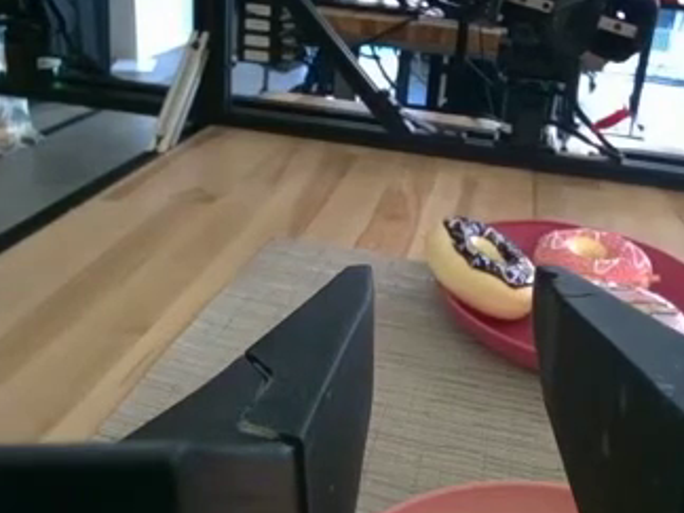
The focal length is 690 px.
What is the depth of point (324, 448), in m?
0.07
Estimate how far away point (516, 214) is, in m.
0.64
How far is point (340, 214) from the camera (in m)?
0.60
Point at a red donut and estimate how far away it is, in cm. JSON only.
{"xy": [590, 252], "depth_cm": 49.2}
